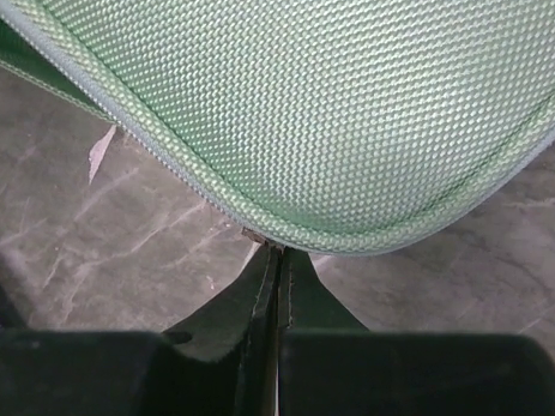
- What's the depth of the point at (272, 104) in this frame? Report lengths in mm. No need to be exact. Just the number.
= 101
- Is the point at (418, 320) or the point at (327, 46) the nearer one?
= point at (327, 46)
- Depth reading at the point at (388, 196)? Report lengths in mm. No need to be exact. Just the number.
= 103
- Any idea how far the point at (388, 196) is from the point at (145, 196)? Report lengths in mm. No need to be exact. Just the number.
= 137
